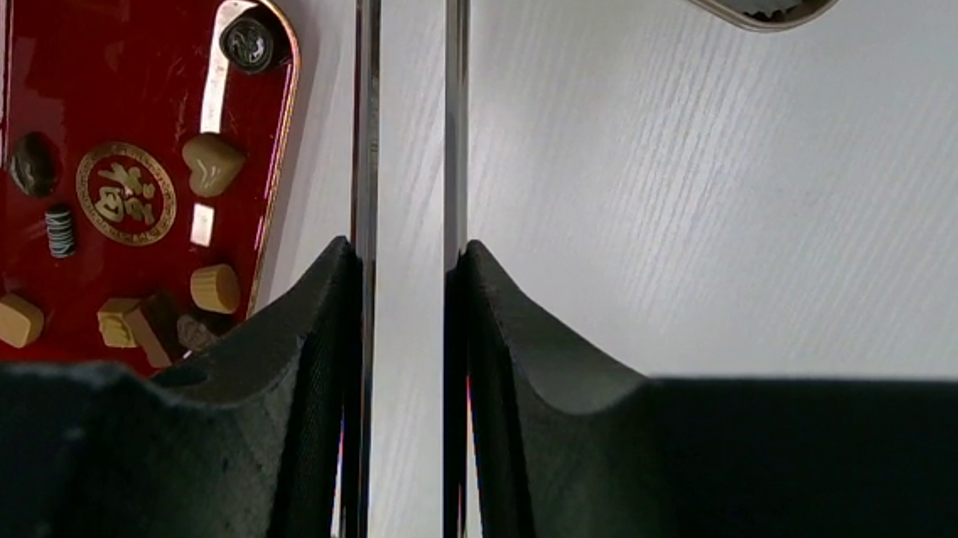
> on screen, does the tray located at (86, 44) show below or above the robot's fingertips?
above
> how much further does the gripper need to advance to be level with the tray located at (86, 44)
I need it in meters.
0.158 m
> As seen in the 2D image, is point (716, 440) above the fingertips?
no
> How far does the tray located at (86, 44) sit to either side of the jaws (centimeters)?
left: 15.3 cm
